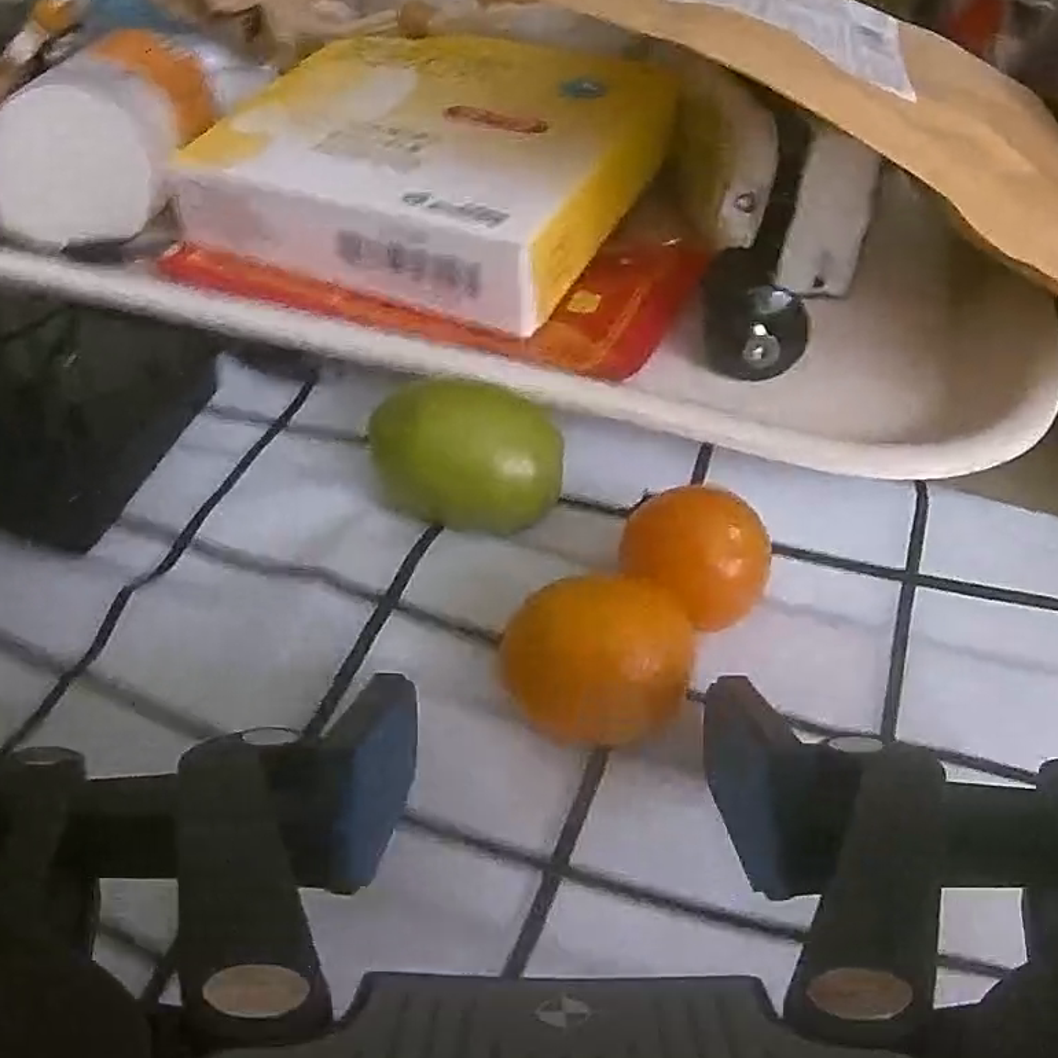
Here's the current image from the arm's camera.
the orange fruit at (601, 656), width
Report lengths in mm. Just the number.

31

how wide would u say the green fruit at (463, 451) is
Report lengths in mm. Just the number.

38

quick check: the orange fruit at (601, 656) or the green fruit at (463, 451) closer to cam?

orange fruit

